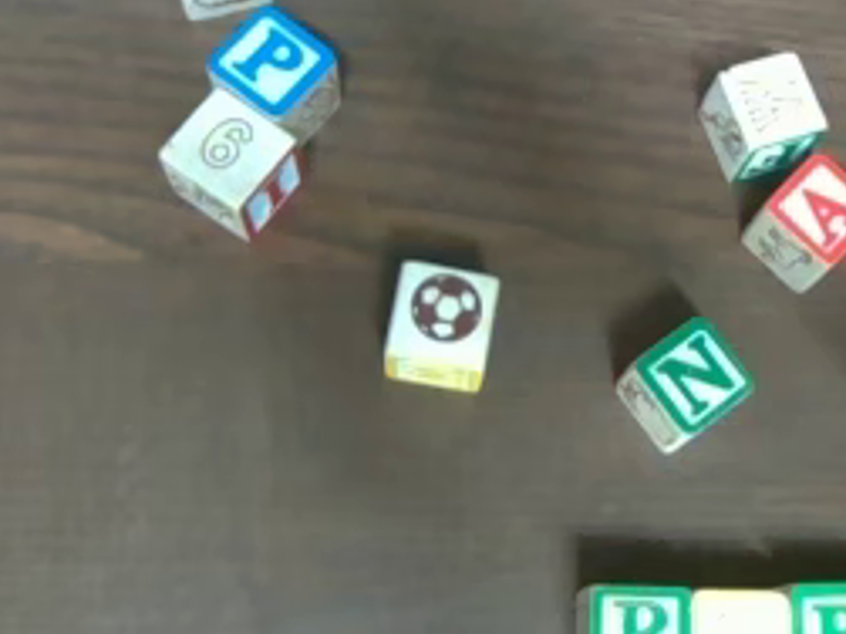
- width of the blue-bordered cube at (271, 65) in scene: 3.8 cm
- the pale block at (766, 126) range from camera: 36.3 cm
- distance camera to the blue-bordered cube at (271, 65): 33.9 cm
